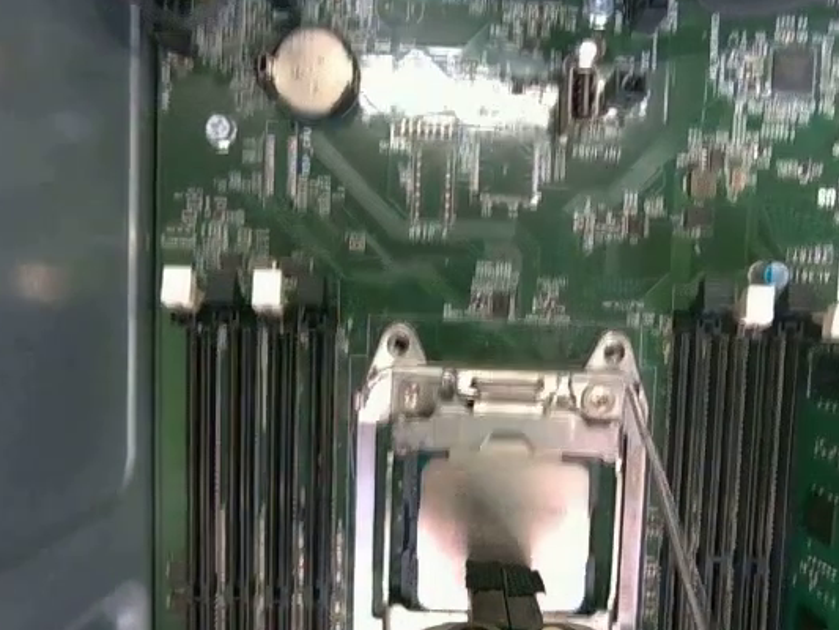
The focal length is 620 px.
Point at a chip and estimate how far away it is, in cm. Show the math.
Location: (794, 65)
Edge pixels: (791, 92), (796, 47)
Size in pixels = √((796 - 791)² + (92 - 47)²) = 45 px
Physical size ≈ 1.2 cm
Distance from the camera = focal length · physical size / size in pixels = 620 · 1.2 / 45 = 16.5 cm
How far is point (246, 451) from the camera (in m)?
0.16
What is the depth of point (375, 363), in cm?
16.2
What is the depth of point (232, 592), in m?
0.16
